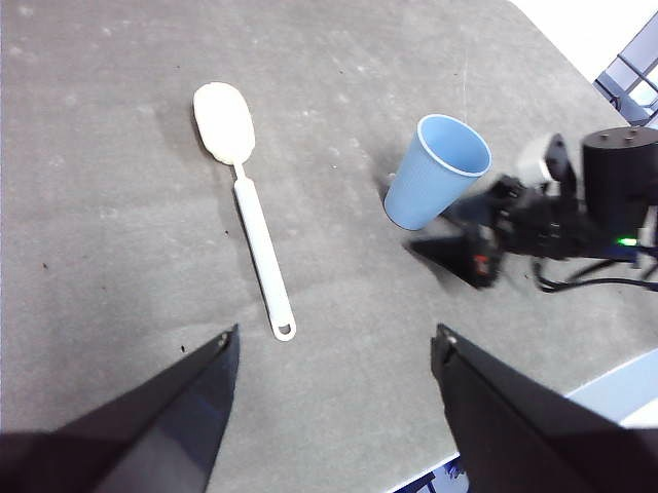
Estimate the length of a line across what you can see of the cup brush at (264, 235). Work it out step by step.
Physical span ≈ 25.1 cm
Edge pixels: (210, 83), (296, 322)
Span in pixels = √((296 - 210)² + (322 - 83)²) = 254 px
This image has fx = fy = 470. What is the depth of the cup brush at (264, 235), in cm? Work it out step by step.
Depth = focal length · physical span / span in pixels = 470 · 25.1 / 254 = 46.4 cm
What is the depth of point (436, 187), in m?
0.43
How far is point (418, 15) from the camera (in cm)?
84.2
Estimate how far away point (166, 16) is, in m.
0.59
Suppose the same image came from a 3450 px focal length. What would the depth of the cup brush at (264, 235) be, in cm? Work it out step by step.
Depth = focal length · physical span / span in pixels = 3450 · 25.1 / 254 = 340.9 cm
